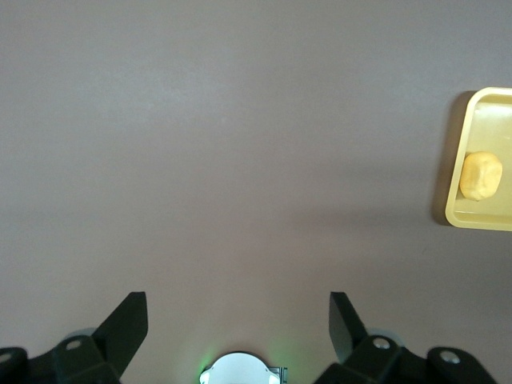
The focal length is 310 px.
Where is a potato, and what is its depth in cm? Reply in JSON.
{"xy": [480, 175], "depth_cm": 57.3}
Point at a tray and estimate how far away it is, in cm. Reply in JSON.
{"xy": [453, 210], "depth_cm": 60.8}
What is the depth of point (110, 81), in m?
0.604
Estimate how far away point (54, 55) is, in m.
0.599
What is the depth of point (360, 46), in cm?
56.2
